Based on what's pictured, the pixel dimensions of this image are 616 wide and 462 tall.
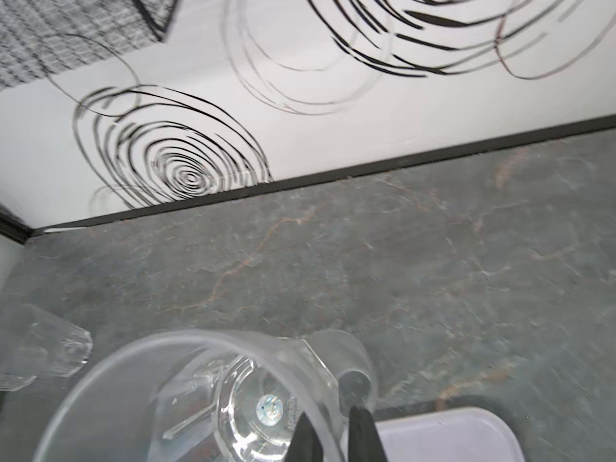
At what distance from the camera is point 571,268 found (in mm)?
333

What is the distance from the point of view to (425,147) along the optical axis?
49.4 cm

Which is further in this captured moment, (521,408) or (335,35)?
(335,35)

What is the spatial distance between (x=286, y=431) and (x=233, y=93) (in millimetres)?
423

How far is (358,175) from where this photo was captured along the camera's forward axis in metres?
0.511

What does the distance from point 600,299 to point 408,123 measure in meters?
0.303

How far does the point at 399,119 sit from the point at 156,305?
44.2 centimetres

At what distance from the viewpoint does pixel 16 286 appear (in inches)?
25.64

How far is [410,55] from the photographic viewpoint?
15.58 inches

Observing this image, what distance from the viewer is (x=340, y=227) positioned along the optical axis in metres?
0.464

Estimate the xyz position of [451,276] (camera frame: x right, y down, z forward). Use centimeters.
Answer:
(17.0, 5.0, 37.4)

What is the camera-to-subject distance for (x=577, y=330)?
304 millimetres

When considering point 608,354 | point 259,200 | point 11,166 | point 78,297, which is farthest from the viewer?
point 11,166

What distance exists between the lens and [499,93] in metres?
0.416

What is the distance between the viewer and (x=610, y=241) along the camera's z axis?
331mm

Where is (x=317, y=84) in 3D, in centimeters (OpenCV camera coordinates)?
(1.4, -18.2, 44.0)

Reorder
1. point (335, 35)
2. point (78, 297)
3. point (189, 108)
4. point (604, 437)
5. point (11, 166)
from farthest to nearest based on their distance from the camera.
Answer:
1. point (11, 166)
2. point (78, 297)
3. point (189, 108)
4. point (335, 35)
5. point (604, 437)

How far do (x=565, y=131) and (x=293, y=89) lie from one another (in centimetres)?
37.6

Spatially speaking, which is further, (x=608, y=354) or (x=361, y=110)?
(x=361, y=110)

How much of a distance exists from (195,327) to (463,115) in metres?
0.464

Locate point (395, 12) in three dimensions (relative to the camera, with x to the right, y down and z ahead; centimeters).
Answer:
(9.8, -22.7, 36.2)

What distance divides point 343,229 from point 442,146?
19.8 cm
